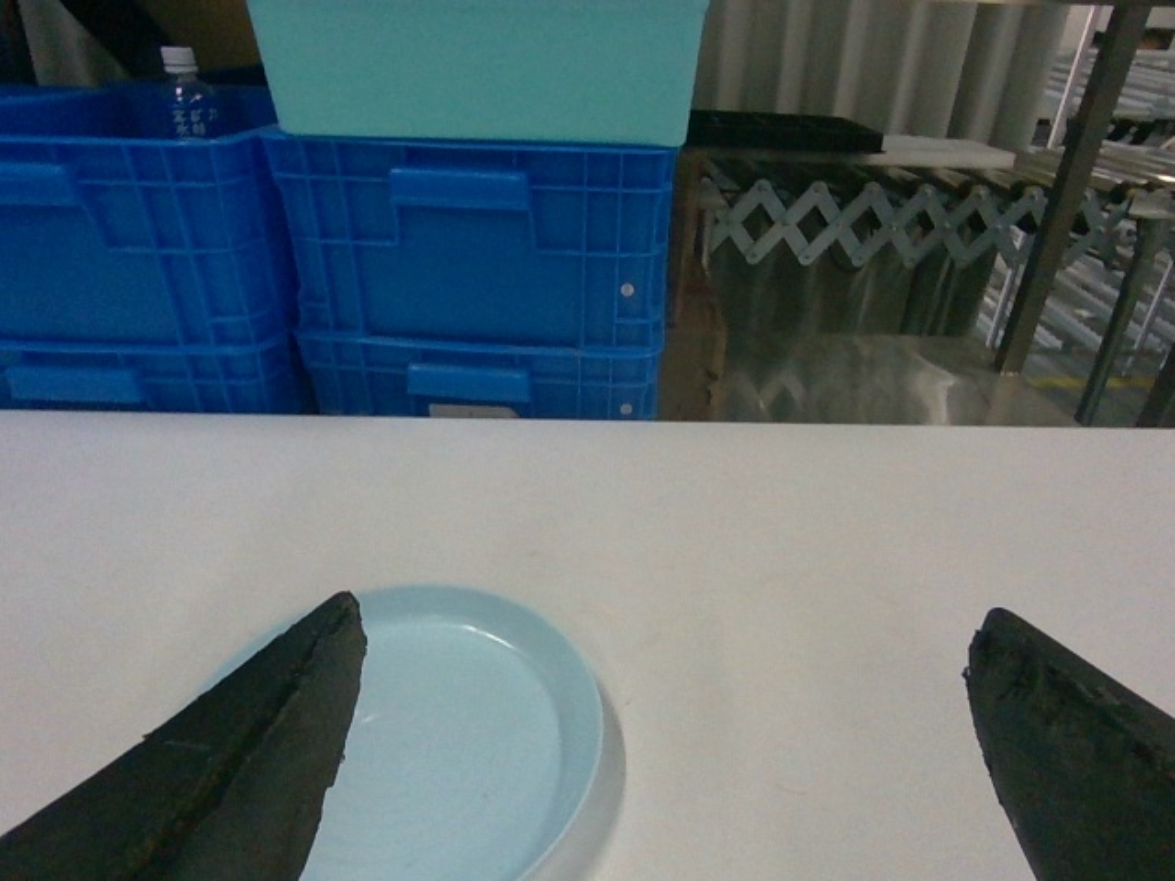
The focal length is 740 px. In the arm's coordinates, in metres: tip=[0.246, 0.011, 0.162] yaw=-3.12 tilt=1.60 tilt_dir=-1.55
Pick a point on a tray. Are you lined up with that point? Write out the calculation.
Tray: at (470, 727)
Where the gripper would land if lowered straight down: below the image
Gap right in the image ≈ -0.068 m
Gap up in the image ≈ 0.157 m
Image right, in the arm's axes = (cos(yaw), sin(yaw)) = (cos(-3.12), sin(-3.12)) = (-1.000, -0.022)
Image up, in the arm's axes = (-sin(yaw), cos(yaw)) = (0.022, -1.000)
Move = gap right · image right + gap up · image up = -0.068 · (-1.000, -0.022) + 0.157 · (0.022, -1.000) = (0.071, -0.156) m
New position = tip + move = (0.246, 0.011) + (0.071, -0.156) = (0.317, -0.145) m
Distance to move = √(0.071² + (-0.156)²) = 0.171 m
Lined up (within 0.02 m)? 0.171 ≥ 0.02, so no
